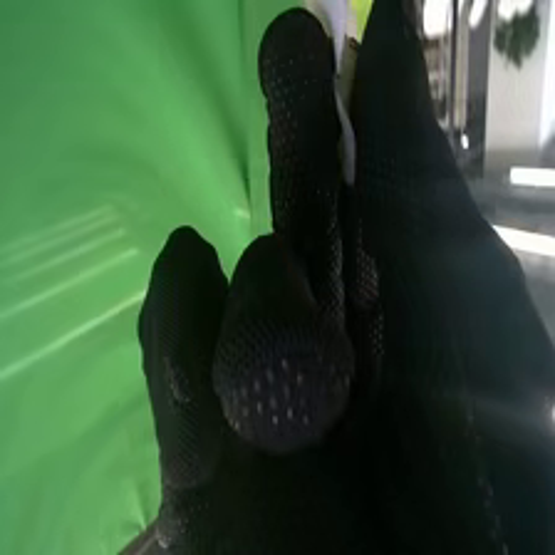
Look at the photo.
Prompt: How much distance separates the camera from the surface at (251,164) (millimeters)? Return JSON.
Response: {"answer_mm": 1079}

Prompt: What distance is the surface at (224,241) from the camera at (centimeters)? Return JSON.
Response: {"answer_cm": 105.1}

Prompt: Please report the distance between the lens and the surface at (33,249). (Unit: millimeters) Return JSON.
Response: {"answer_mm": 725}

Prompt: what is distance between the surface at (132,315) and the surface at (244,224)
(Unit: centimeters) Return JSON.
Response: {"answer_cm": 42.3}

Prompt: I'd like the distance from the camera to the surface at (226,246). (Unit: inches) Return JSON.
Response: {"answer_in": 41.5}

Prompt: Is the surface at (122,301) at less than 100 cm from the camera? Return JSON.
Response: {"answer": true}

